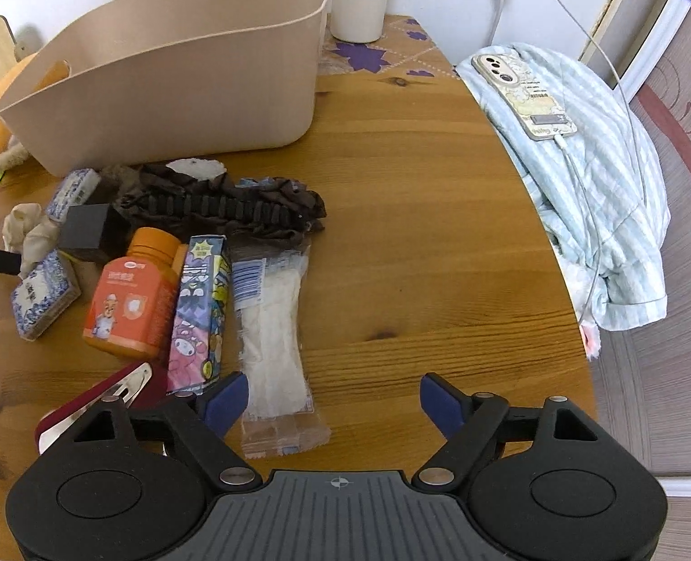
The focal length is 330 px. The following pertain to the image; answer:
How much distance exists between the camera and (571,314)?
20.5 centimetres

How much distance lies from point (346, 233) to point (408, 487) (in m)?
0.177

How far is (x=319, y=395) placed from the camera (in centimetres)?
17.7

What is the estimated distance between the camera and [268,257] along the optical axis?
19.9cm

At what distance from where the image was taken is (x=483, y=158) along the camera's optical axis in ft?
0.815

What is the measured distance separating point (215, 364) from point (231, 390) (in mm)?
76

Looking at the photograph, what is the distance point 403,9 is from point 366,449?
0.521 meters

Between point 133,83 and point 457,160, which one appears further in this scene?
point 457,160

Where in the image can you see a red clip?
[83, 399]

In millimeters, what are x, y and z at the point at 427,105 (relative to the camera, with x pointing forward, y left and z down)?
(264, -78, -164)

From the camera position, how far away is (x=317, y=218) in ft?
0.663

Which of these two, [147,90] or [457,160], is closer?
[147,90]

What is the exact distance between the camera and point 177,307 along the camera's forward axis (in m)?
0.165

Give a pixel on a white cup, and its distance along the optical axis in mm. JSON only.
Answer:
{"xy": [358, 11], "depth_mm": 251}

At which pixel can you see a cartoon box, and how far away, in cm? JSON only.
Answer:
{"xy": [201, 308], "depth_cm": 16.4}

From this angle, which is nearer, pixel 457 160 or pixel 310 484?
pixel 310 484

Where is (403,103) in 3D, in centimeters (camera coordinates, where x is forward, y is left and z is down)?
(26.2, -5.4, -16.4)

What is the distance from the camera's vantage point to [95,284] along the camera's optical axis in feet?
0.612

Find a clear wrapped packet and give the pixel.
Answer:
(275, 345)

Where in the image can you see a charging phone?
[521, 95]

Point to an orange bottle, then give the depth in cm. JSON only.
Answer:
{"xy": [131, 294], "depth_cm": 15.0}

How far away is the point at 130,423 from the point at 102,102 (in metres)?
0.208

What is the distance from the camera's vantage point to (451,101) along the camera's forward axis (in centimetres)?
27.1
